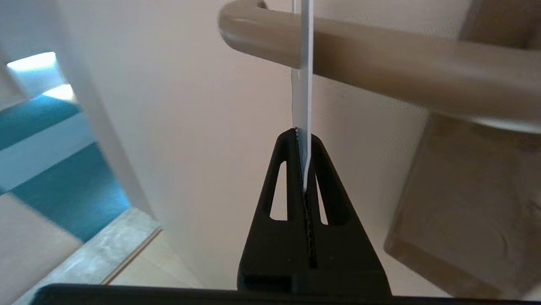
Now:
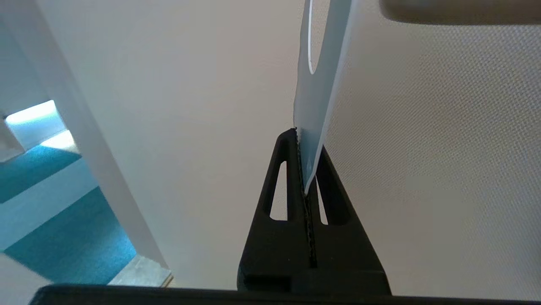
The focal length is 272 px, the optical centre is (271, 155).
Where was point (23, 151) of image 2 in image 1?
[27, 99]
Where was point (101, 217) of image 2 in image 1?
[99, 169]
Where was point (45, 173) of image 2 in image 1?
[47, 122]
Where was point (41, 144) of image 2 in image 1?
[45, 93]
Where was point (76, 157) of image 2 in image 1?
[78, 110]
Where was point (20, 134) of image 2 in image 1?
[25, 81]
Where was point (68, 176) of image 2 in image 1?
[70, 127]
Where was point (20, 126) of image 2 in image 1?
[24, 74]
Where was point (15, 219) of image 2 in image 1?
[19, 163]
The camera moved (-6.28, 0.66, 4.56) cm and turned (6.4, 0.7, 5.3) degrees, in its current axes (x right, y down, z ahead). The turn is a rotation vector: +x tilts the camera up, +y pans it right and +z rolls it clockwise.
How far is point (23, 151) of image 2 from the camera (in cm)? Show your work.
Same point in image 1: (27, 99)
Lens distortion: small
Corrected for the turn = (27, 99) rotated by (-6.4, -0.7, -5.3) degrees = (21, 152)
Shift in x = 21 - 23 = -2 px, too small to triangulate
Depth by eye ≈ 239.2 cm
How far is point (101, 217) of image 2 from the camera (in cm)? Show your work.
Same point in image 1: (99, 169)
Lens distortion: small
Corrected for the turn = (99, 169) rotated by (-6.4, -0.7, -5.3) degrees = (95, 216)
Shift in x = 95 - 101 = -6 px, too small to triangulate
Depth by eye ≈ 151.8 cm
